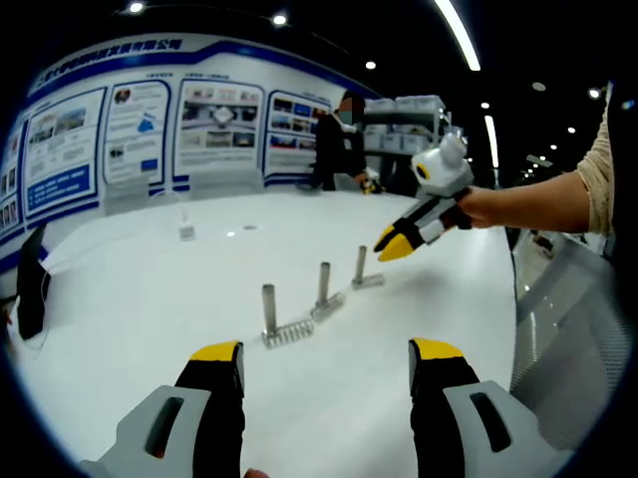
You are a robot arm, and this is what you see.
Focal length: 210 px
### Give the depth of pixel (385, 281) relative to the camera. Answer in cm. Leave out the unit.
32.6

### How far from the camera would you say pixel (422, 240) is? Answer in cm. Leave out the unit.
26.0

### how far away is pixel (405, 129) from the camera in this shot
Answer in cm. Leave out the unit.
264.8

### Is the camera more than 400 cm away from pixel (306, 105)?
no

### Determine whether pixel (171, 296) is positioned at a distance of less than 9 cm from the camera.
no

